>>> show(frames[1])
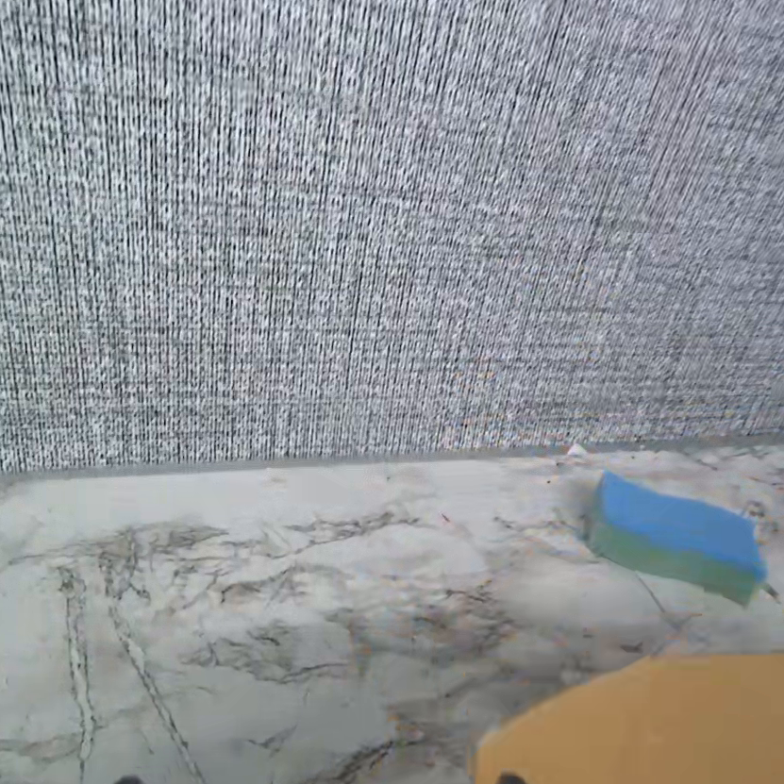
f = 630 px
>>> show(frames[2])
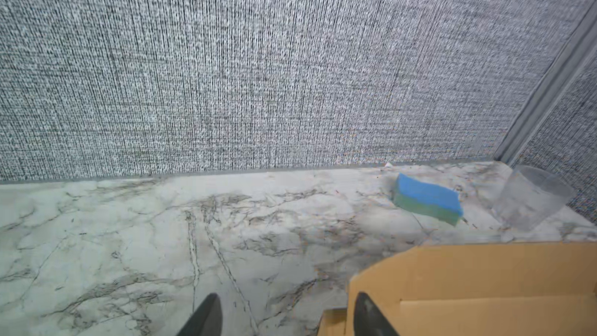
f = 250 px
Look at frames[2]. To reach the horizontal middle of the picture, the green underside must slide left.
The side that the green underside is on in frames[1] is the right.
